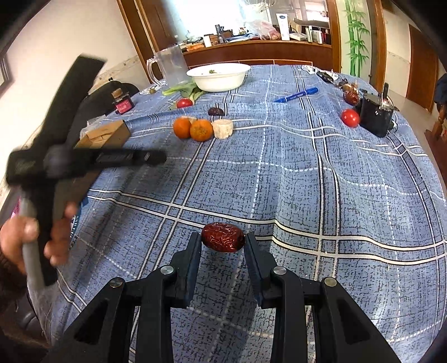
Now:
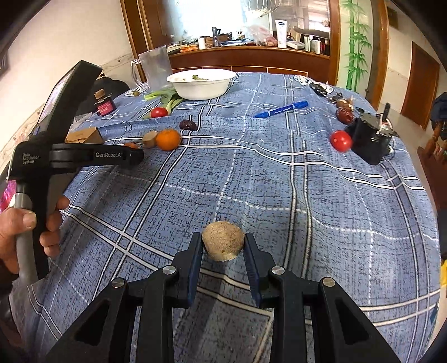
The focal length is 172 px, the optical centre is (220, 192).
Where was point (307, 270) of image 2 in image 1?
[340, 211]
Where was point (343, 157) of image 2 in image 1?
[353, 131]
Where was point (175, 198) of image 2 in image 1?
[219, 169]
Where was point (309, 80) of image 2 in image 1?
[315, 69]
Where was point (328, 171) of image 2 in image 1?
[343, 140]
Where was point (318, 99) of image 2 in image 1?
[326, 85]
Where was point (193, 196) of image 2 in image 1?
[235, 166]
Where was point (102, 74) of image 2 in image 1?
[110, 78]
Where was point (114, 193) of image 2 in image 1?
[154, 172]
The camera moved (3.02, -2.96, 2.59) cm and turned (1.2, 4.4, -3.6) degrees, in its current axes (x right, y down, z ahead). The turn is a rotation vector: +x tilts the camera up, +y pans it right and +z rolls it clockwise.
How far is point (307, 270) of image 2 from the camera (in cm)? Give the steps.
In image 1: (340, 211)
Lens distortion: too large to triangulate
Estimated depth ≈ 10.7 cm
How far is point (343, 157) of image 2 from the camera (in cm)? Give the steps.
In image 1: (353, 131)
Lens distortion: too large to triangulate
Estimated depth ≈ 17.6 cm
